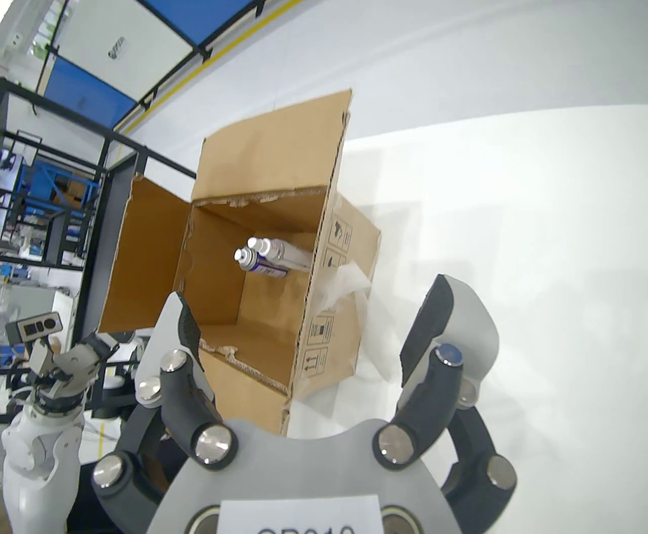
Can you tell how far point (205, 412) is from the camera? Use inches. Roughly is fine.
~3 in.
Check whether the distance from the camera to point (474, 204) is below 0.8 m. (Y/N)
Y.
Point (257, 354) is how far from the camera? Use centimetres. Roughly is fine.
~38 cm.
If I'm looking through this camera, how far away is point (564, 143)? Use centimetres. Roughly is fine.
~28 cm.
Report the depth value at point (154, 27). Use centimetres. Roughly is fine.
~199 cm.
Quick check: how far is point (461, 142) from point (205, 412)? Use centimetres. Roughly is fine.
~44 cm.
